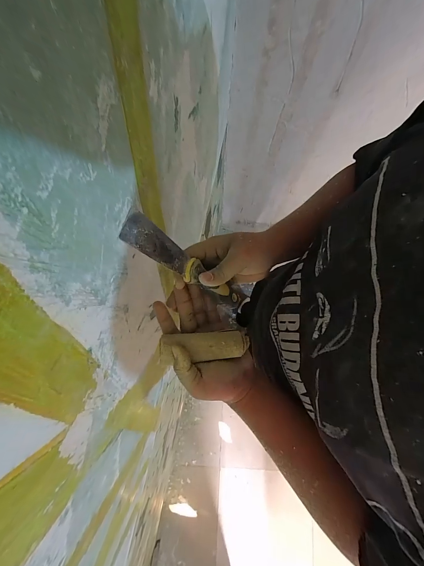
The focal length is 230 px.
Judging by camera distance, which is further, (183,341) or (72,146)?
(183,341)

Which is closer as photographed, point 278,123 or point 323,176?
point 278,123

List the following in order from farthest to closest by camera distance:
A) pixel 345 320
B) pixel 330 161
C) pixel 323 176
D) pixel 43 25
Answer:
pixel 323 176 → pixel 330 161 → pixel 345 320 → pixel 43 25

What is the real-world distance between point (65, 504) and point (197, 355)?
17.8 cm

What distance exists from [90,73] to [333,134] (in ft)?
3.081

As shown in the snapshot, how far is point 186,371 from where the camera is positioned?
26.0cm

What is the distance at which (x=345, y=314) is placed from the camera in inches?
7.50

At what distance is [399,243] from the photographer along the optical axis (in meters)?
0.156

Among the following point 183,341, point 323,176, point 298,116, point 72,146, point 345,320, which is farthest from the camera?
point 323,176

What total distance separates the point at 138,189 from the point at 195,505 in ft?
6.504

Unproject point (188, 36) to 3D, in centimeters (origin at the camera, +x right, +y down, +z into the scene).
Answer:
(-2.7, -28.5, 27.1)

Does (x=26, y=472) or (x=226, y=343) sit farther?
(x=226, y=343)

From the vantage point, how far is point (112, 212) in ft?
0.640

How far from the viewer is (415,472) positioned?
127mm

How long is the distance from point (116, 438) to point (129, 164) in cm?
35.3

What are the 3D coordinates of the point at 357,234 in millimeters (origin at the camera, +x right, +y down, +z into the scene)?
(117, -39, 190)

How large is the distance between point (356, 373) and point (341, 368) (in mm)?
15

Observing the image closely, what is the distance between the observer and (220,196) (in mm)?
1317

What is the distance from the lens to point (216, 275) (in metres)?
0.281

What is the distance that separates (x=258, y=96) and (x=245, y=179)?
392 millimetres

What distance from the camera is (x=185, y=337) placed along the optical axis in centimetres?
28.4

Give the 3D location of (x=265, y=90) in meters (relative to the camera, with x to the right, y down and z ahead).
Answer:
(0.170, -0.610, 0.743)

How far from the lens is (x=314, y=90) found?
741mm
